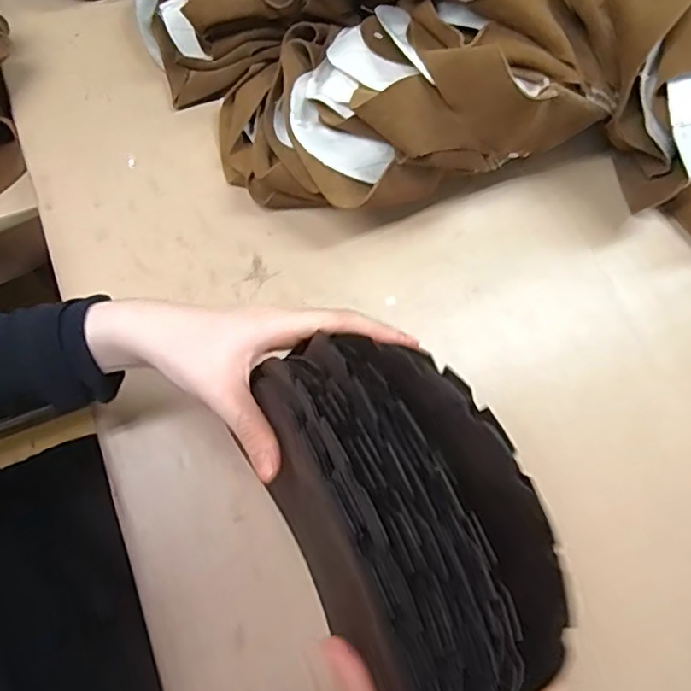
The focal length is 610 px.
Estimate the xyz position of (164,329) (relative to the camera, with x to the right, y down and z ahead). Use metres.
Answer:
(-0.108, -0.012, 0.354)

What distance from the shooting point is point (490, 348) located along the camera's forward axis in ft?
1.707

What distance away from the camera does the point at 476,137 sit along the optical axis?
0.471 m

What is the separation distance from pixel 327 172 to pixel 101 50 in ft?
0.914

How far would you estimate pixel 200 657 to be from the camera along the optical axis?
424 millimetres

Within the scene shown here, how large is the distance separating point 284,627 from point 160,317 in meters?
0.216

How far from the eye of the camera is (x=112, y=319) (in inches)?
14.13

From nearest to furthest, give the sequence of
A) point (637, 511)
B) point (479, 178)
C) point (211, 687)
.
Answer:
point (211, 687) → point (637, 511) → point (479, 178)

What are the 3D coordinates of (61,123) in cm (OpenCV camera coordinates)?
(-26.9, -20.9, 51.9)

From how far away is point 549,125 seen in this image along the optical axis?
51.5 cm

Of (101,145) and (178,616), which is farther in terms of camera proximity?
(101,145)

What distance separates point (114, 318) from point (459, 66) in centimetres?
31.7

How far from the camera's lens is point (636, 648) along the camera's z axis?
1.540 feet

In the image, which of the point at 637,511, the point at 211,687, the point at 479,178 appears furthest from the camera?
the point at 479,178

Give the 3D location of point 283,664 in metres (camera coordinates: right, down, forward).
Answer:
(-0.043, 0.189, 0.426)

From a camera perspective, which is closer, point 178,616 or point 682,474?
point 178,616

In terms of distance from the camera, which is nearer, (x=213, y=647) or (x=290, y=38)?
(x=213, y=647)

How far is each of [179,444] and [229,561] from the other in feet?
0.270

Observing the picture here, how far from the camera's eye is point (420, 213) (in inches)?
21.56

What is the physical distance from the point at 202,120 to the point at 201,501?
1.094 ft

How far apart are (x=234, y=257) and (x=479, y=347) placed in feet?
0.708

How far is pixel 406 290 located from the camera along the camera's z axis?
523 mm

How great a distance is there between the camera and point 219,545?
0.442 m
